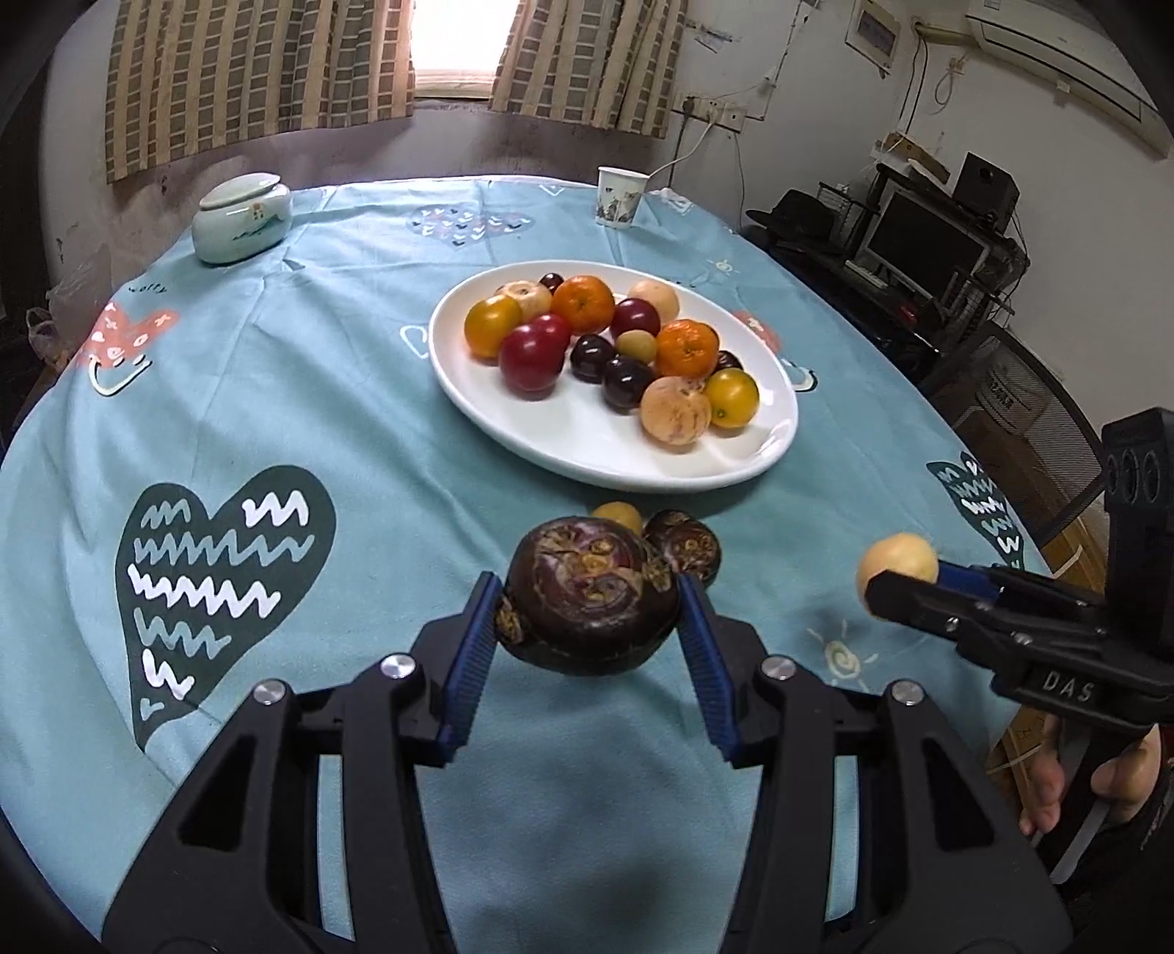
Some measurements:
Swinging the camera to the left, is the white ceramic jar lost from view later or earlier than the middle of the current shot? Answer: Later.
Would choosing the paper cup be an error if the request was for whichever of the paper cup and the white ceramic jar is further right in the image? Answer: No.
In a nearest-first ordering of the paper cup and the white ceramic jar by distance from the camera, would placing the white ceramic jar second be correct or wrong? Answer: Wrong.
